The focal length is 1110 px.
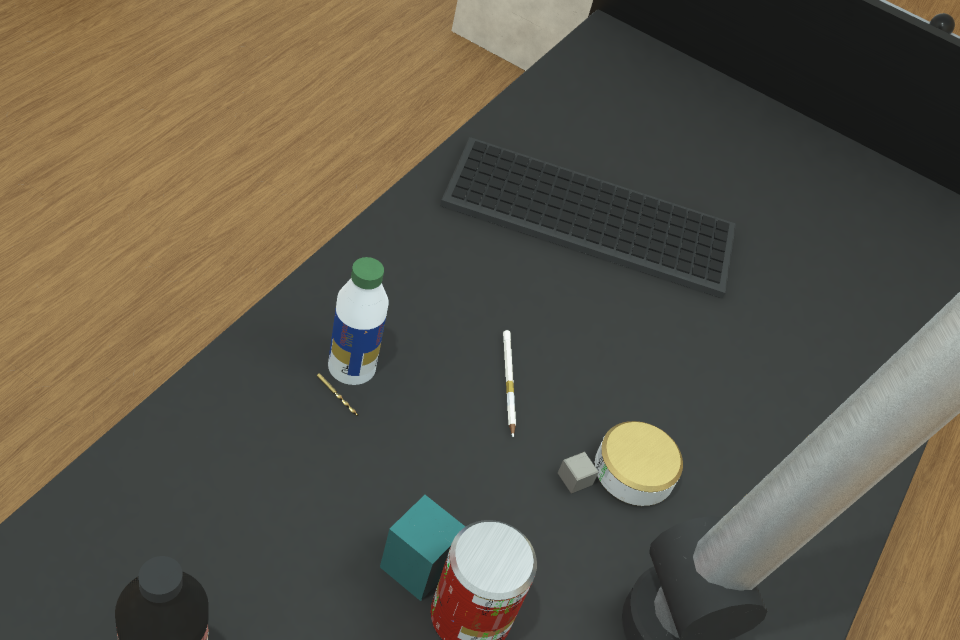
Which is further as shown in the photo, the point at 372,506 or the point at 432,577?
the point at 372,506

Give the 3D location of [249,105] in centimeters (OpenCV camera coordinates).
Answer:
(-58.0, -54.0, 279.3)

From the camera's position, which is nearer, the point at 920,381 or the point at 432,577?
the point at 920,381

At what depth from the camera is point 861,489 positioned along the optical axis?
2.698 ft

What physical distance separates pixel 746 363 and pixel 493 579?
0.50 meters

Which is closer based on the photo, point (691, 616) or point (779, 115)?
point (691, 616)

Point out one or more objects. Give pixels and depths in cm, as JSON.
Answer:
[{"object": "can", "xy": [483, 582], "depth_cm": 90.2}, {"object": "block", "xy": [419, 546], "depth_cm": 95.9}]

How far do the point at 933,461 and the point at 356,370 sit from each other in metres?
1.75

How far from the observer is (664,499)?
112.1 cm

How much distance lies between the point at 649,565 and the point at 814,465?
0.947 ft

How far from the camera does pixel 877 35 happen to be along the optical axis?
4.913 ft

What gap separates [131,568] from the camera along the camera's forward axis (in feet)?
3.18

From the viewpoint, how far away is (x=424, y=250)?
1.29 meters

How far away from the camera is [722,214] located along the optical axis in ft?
4.72

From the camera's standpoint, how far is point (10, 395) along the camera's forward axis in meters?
2.11

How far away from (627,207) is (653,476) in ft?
1.35

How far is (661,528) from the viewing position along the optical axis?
3.616 ft

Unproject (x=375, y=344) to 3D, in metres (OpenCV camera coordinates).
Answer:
(-0.104, 0.024, 1.110)
